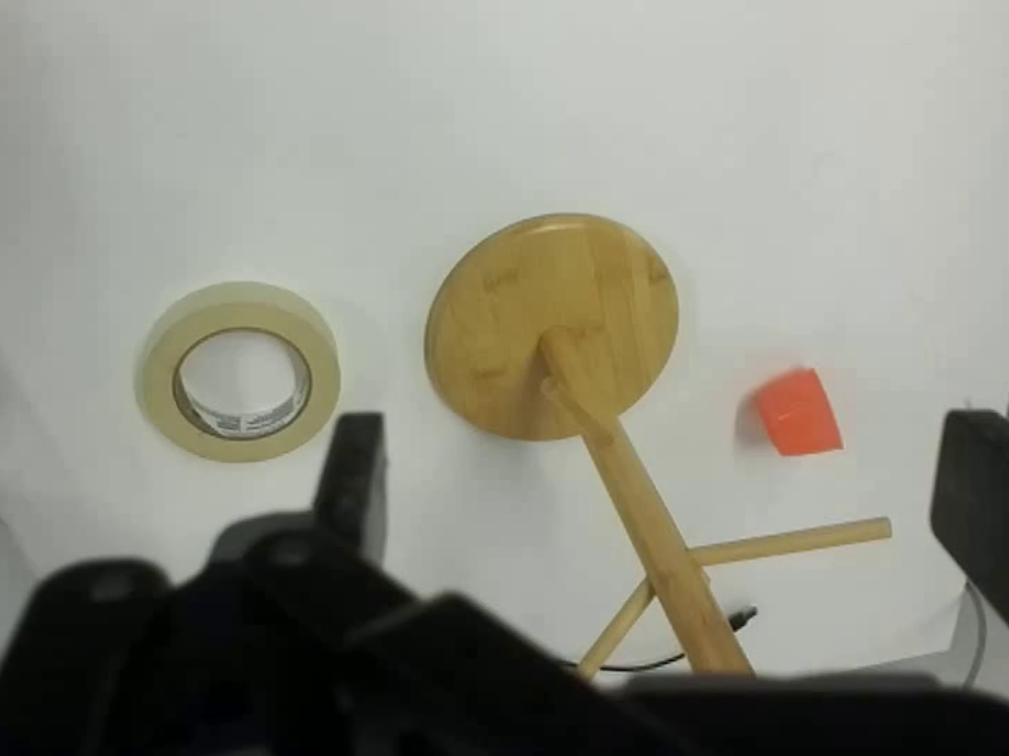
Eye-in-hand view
which way would the tape have to go, left or right, to be in the middle of the frame horizontally?
=> right
Is the tape narrow enough to fit between fingers with a 9cm opening?
=> no
